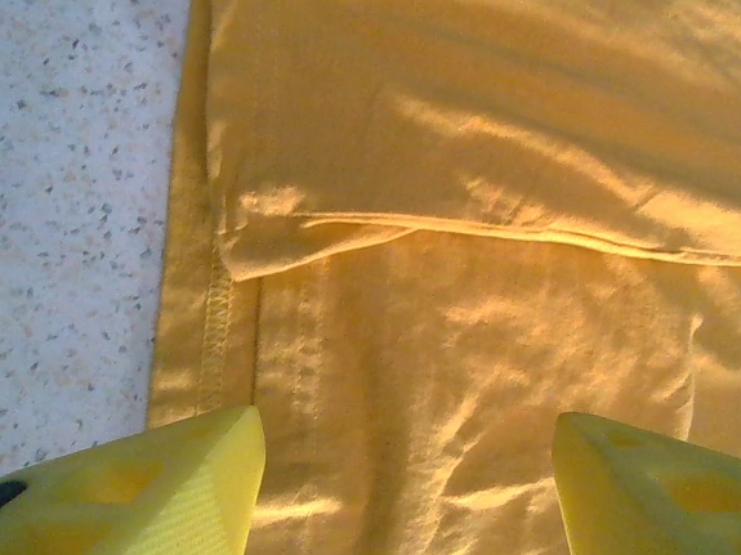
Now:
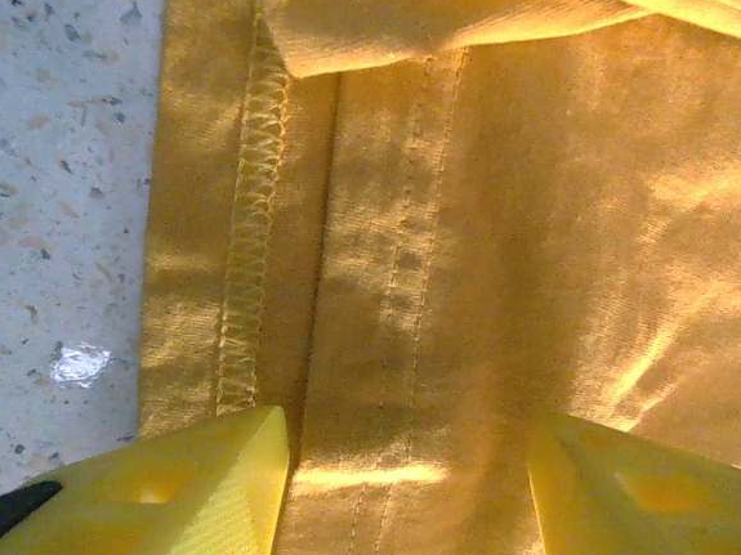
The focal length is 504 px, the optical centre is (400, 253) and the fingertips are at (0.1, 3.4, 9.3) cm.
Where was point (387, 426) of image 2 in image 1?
[300, 475]
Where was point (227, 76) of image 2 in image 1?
[199, 280]
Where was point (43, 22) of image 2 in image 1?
[99, 261]
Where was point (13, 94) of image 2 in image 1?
[80, 299]
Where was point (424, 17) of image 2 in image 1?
[302, 245]
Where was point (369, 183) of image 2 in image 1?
[280, 329]
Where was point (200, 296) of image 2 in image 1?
[183, 404]
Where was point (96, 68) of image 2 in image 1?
[126, 281]
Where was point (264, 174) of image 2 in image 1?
[220, 330]
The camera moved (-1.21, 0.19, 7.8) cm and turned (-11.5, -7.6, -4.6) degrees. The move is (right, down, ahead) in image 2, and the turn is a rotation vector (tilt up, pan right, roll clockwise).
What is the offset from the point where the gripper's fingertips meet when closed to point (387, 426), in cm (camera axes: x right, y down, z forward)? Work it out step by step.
In image 1: (300, 475)
Lens distortion: small
Corrected for the turn = (300, 475) rotated by (11.5, 7.6, 4.6) degrees = (360, 354)
Disparity in y = 354 - 426 = -72 px
Pixels from centre = 354 - 253 = 101 px
Depth = (focal length * move down - pixels from centre * move ahead) / disparity = (504 * 0.19 - 101 * 7.8) / (-72) = (95.76 - 787.8) / (-72) = -692.04 / (-72) = 9.6 cm
Right of the camera = (x - centre x) * depth / focal length = (387 - 400) * 9.6 / 504 = -0.2 cm
Down from the camera = (y - centre y) * depth / focal length = (426 - 253) * 9.6 / 504 = 3.3 cm
From the fingertips = (right, down, depth) - fingertips = (-0.2, 3.3, 9.6) - (0.1, 3.4, 9.3) = (-0.3, -0.1, 0.3) cm
Between the fingers? yes
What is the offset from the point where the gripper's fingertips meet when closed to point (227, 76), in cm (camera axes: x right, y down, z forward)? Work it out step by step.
In image 1: (199, 280)
Lens distortion: small
Corrected for the turn = (199, 280) rotated by (11.5, 7.6, 4.6) degrees = (274, 166)
Disparity in y = 166 - 76 = 90 px
Pixels from centre = 166 - 253 = -87 px
Depth = (focal length * move down - pixels from centre * move ahead) / disparity = (504 * 0.19 - (-87) * 7.8) / 90 = (95.76 - (-678.6)) / 90 = 774.36 / 90 = 8.6 cm
Right of the camera = (x - centre x) * depth / focal length = (227 - 400) * 8.6 / 504 = -3.0 cm
Down from the camera = (y - centre y) * depth / focal length = (76 - 253) * 8.6 / 504 = -3.0 cm
From the fingertips = (right, down, depth) - fingertips = (-3.0, -3.0, 8.6) - (0.1, 3.4, 9.3) = (-3.1, -6.4, -0.7) cm
Between the fingers? no
